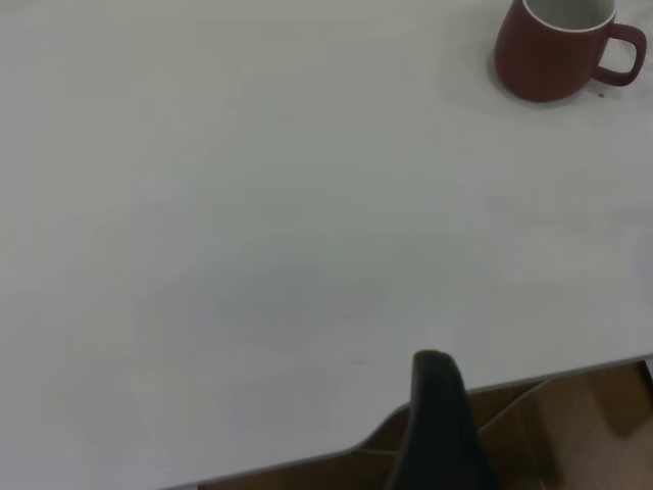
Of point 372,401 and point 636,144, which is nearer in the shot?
point 372,401

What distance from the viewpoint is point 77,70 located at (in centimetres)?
58.5

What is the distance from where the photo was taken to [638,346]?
0.470 meters

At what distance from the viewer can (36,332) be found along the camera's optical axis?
1.562 feet

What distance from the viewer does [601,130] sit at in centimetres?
55.6

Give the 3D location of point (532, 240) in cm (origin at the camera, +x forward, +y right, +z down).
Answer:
(50.8, 16.1, -1.0)

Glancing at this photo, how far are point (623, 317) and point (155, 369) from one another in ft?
1.163

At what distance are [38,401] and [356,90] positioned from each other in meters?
0.367

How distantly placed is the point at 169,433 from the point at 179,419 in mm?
11

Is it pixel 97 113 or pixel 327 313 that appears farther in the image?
pixel 97 113

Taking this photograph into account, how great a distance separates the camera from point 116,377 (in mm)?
461

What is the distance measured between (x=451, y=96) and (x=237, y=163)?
204 mm

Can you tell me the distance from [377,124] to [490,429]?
0.903 m

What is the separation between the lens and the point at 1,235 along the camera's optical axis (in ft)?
1.677

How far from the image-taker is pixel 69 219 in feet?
1.695

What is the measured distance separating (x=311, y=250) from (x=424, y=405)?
405mm

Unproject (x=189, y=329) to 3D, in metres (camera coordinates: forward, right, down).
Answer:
(0.477, -0.110, 0.058)

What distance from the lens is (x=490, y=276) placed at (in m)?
0.495

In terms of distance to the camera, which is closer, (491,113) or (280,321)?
(280,321)

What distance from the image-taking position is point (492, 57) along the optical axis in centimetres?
59.2

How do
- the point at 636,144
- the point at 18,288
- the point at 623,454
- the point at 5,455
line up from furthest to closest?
1. the point at 623,454
2. the point at 636,144
3. the point at 18,288
4. the point at 5,455

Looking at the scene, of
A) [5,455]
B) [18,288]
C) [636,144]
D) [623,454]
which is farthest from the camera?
[623,454]

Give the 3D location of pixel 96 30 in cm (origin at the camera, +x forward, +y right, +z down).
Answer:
(60.7, -22.8, -21.4)
